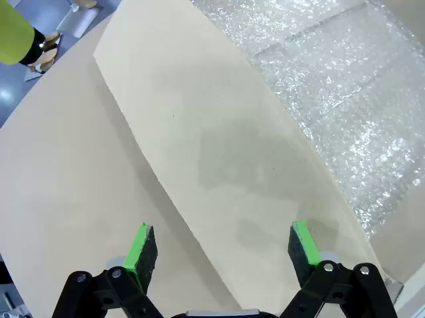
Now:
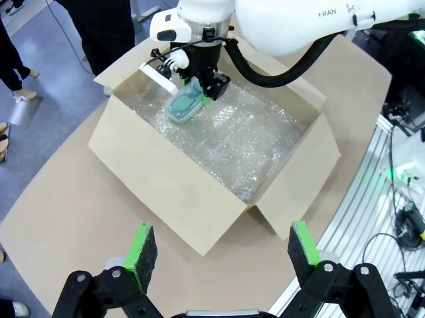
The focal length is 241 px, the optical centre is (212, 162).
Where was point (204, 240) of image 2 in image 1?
[264, 300]
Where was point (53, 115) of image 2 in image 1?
hidden
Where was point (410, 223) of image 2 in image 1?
out of view
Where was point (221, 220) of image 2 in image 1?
hidden
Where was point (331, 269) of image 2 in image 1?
on the gripper
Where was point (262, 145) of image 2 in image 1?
[412, 128]
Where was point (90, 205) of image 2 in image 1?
[80, 160]
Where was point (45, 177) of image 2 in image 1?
[34, 100]
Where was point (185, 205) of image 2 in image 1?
[250, 227]
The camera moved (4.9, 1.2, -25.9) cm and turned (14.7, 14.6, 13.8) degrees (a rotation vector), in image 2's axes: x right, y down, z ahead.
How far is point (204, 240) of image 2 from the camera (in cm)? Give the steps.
Same point in image 1: (264, 300)
Lens distortion: too large to triangulate
Depth by eye ≈ 41.3 cm
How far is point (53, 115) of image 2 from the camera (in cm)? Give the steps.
Same point in image 1: hidden, so can't triangulate
Depth by eye ≈ 152.1 cm
